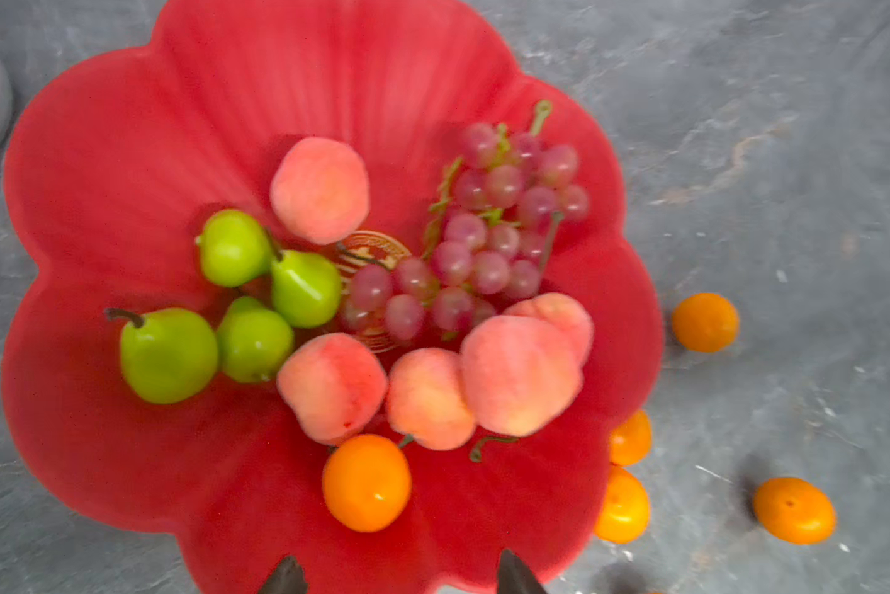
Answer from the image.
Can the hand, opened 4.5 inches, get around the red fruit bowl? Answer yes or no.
no
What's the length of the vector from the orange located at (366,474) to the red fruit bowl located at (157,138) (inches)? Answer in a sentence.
Measured point to point, the orange located at (366,474) and the red fruit bowl located at (157,138) are 5.9 inches apart.
